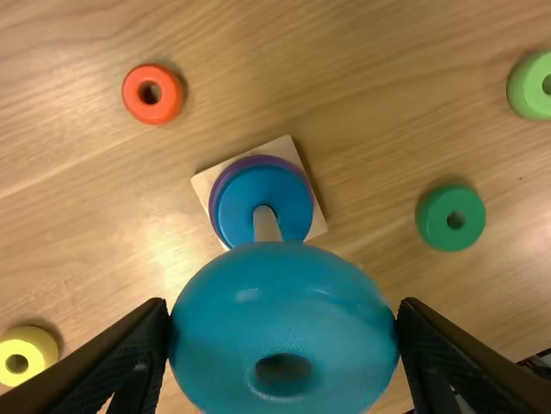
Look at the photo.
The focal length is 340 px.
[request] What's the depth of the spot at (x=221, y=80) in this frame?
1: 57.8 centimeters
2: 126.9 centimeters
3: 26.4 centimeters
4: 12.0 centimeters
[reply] 3
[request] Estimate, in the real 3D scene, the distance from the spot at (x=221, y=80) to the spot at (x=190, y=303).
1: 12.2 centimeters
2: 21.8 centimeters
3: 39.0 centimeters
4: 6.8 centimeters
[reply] 2
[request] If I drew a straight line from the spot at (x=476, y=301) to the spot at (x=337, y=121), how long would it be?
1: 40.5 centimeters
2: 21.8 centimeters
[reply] 2
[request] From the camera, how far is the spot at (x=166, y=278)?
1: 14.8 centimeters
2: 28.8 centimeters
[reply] 2
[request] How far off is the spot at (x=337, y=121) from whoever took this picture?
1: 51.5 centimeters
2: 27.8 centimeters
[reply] 2
